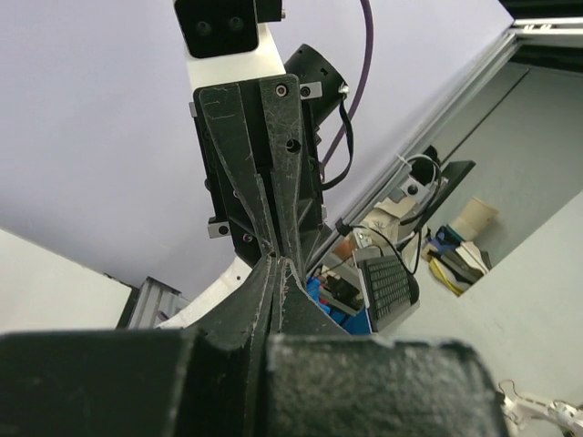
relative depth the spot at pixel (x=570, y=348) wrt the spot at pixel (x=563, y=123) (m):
-0.98
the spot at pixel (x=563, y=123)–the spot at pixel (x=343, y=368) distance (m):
3.63
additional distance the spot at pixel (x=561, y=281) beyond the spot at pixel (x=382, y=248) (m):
1.17
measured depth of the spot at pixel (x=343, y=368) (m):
0.03
